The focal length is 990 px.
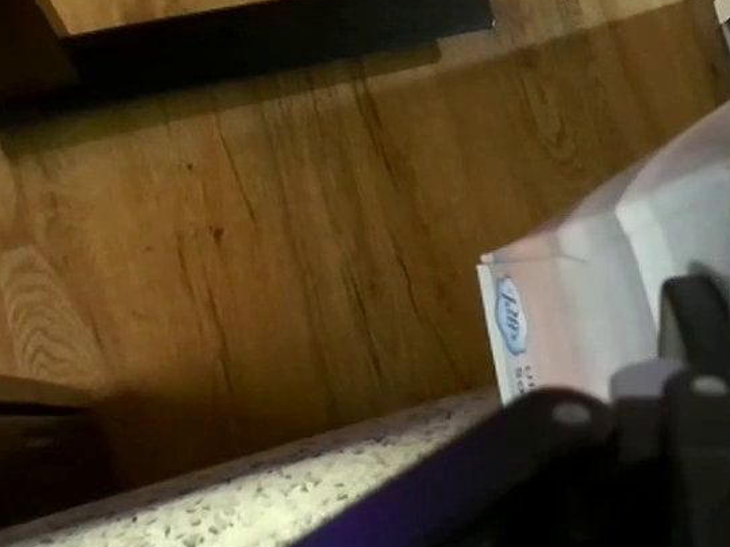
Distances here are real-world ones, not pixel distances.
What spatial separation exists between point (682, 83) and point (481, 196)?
31.9cm

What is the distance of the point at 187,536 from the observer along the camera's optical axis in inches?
12.61

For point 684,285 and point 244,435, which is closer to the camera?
point 684,285

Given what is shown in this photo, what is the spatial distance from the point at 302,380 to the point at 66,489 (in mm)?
317

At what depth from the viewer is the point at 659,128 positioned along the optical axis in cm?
124.5

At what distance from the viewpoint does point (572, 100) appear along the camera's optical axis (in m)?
1.242

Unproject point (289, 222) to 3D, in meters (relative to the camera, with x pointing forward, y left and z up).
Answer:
(1.189, 0.083, 0.060)

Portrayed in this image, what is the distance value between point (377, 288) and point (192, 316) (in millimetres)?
207

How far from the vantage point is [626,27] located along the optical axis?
1.264 metres

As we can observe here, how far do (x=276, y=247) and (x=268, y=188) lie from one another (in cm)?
7.1

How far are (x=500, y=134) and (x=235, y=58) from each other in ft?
1.063

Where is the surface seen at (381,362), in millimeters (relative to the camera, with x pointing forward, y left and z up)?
(1169, -22, -103)

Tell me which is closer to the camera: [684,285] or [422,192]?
[684,285]

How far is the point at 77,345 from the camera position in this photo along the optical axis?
3.782ft

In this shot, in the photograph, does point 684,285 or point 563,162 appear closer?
point 684,285

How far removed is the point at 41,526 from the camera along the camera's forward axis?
1.078 feet

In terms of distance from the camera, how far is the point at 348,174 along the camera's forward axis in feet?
3.946

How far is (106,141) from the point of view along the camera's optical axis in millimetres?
1185

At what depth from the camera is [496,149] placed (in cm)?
122.3

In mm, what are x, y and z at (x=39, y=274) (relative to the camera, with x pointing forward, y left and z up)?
(1160, 342, -1)

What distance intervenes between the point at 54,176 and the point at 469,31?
49.5 centimetres
